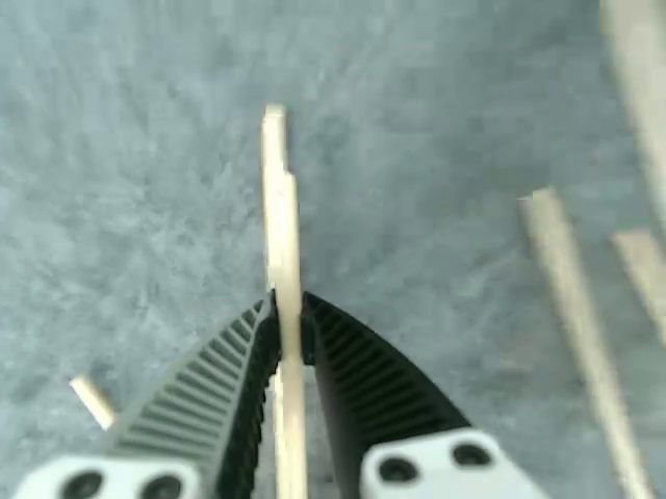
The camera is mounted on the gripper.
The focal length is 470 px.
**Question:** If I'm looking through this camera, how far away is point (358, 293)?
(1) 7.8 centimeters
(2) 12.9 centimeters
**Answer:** (2)

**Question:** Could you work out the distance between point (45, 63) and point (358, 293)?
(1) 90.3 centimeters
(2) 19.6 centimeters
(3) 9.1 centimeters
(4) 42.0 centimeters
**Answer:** (3)

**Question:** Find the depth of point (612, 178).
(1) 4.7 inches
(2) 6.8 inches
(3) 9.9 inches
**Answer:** (1)

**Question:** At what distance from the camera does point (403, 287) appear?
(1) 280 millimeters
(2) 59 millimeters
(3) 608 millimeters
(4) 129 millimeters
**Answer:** (4)

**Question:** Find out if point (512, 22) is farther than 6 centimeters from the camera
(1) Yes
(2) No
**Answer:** (1)

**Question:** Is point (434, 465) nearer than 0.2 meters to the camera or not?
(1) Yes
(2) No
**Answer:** (1)

